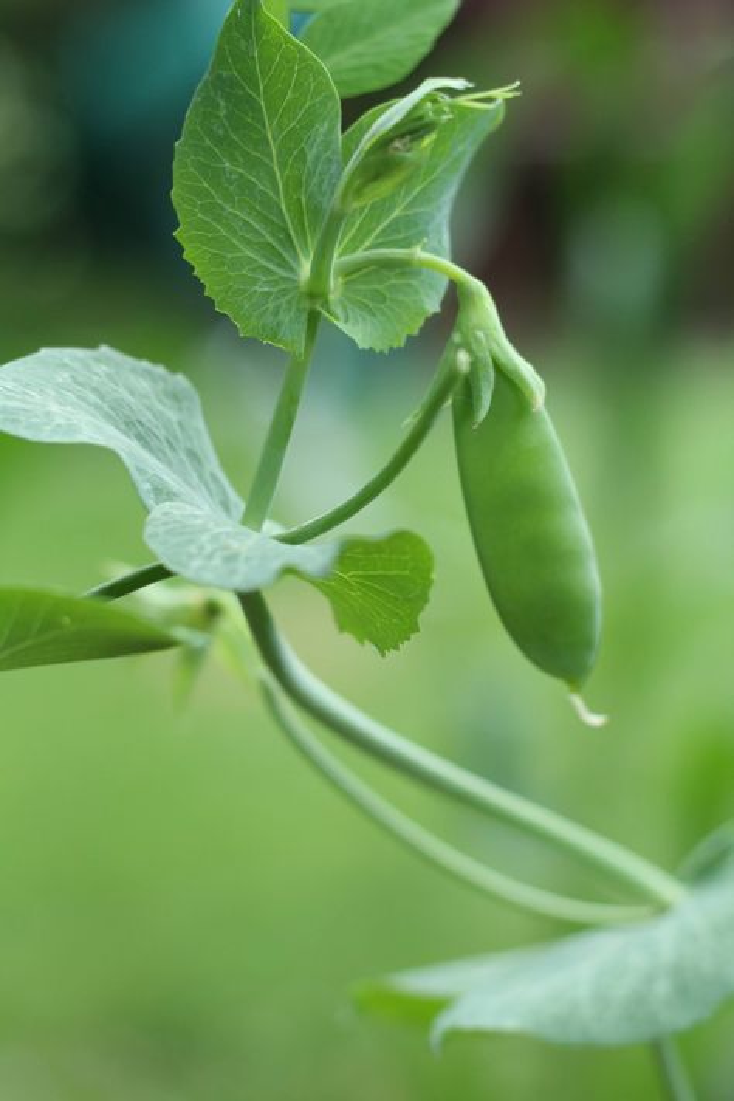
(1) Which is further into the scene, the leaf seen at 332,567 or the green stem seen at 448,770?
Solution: green stem
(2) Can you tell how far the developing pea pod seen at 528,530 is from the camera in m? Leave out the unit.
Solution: 0.283
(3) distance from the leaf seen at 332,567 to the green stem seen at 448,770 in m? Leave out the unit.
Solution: 0.084
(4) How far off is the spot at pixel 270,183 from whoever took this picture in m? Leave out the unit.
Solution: 0.300
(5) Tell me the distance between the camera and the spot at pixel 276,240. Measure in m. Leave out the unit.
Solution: 0.307
